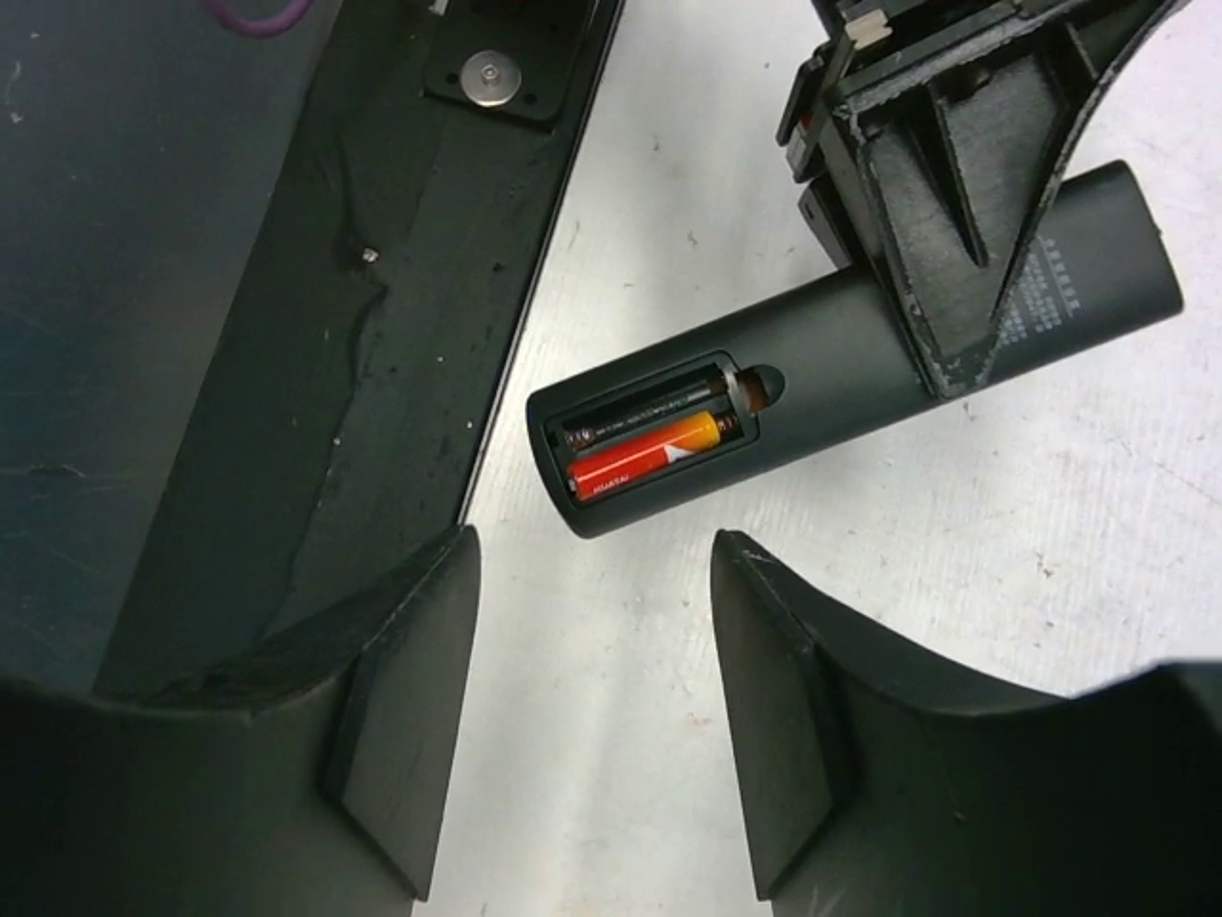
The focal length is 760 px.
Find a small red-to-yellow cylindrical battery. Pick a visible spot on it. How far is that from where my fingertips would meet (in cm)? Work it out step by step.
Where the fingertips would meet: pixel (592, 551), depth ≈ 14.9 cm
Small red-to-yellow cylindrical battery: pixel (625, 463), depth ≈ 20.7 cm
Forward = object depth - fingertip depth = 20.7 - 14.9 = 5.8 cm
Right of the fingertips ≈ 0.8 cm
Down from the fingertips ≈ -1.7 cm
Straight-line distance = √(forward² + right² + down²) = √(5.8² + 0.8² + (-1.7)²) = 6.1 cm
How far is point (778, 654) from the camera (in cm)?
9.1
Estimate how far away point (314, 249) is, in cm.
35.8
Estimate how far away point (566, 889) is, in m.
0.321
